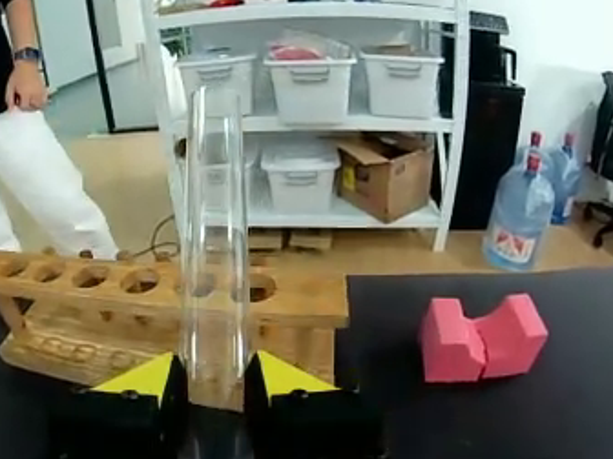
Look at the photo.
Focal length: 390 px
**Distance from camera: which is greater, the spot at (163, 161) or the rack located at (41, 277)?
[A] the rack located at (41, 277)
[B] the spot at (163, 161)**
B

**From this vantage point, how far off is the spot at (205, 414)?
[A] 3 centimetres
[B] 5 centimetres
[C] 9 centimetres
[D] 16 centimetres**
C

**ok so the spot at (124, 305) and the spot at (418, 272), which one is further away from the camera in this shot
[A] the spot at (124, 305)
[B] the spot at (418, 272)**
B

**nearer the camera? the spot at (351, 246) or the spot at (134, 112)
[A] the spot at (134, 112)
[B] the spot at (351, 246)**
B

**From this vantage point, how far off is the spot at (249, 458)?
[A] 9 centimetres
[B] 12 centimetres**
A

**dist the spot at (249, 458) to the rack located at (41, 277)?
[A] 10 centimetres
[B] 18 centimetres
[C] 6 centimetres**
B

